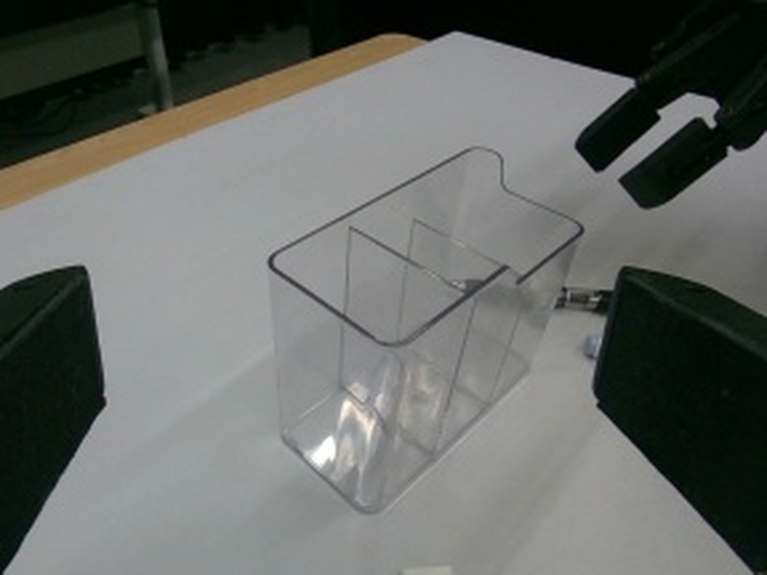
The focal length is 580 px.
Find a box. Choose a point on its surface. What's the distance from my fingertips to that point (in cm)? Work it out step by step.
Where the fingertips would meet: at (361, 352), depth ≈ 11.2 cm
Box: at (416, 286), depth ≈ 21.4 cm
Ahead = object depth - fingertip depth = 21.4 - 11.2 = 10.2 cm
Right of the fingertips ≈ 3.0 cm
Down from the fingertips ≈ -1.8 cm
Distance = √(ahead² + right² + down²) = √(10.2² + 3.0² + (-1.8)²) = 10.8 cm
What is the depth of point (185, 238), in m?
0.385
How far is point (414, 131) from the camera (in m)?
0.492
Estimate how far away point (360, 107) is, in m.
0.527
